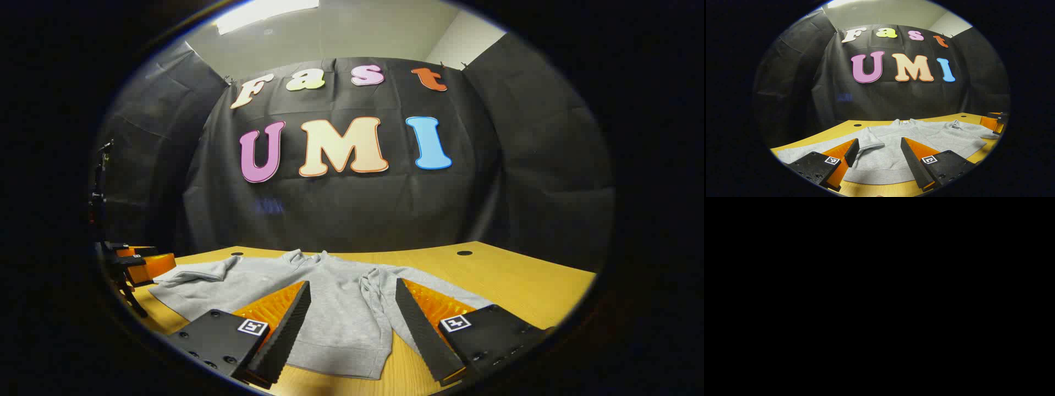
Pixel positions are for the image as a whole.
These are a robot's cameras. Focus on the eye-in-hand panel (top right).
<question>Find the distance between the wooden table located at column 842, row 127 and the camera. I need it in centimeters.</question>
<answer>50.2</answer>
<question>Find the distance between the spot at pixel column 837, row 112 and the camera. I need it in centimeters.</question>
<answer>71.1</answer>
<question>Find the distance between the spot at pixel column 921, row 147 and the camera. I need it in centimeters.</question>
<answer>9.3</answer>
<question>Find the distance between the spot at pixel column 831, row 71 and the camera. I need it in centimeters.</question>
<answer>72.0</answer>
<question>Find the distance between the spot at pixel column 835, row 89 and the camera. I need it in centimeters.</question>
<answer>71.1</answer>
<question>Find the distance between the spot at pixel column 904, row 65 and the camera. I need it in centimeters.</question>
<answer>61.4</answer>
